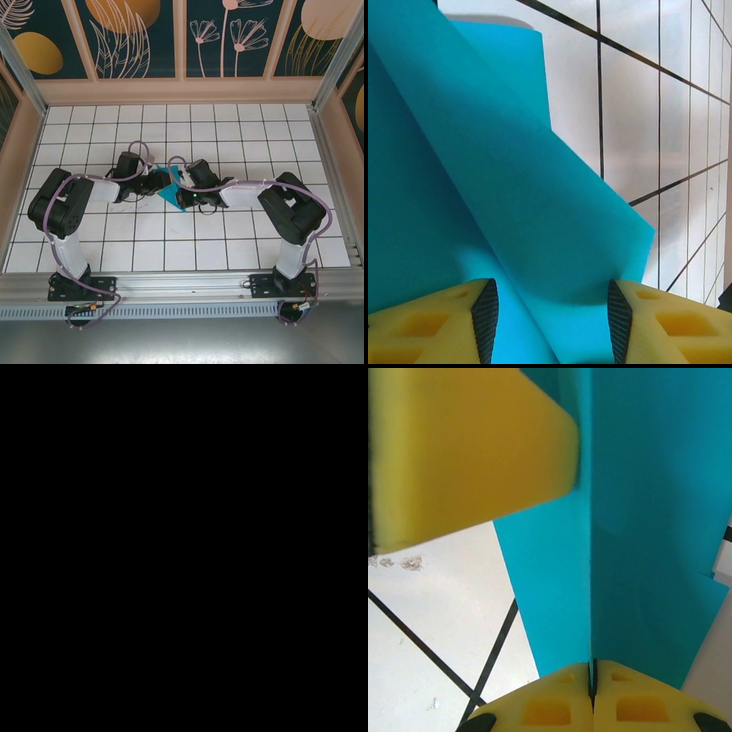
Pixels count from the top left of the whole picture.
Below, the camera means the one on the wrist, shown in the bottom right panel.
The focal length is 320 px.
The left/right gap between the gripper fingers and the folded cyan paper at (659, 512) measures 0.019 m to the right.
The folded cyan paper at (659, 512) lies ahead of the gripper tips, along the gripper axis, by 0.023 m.
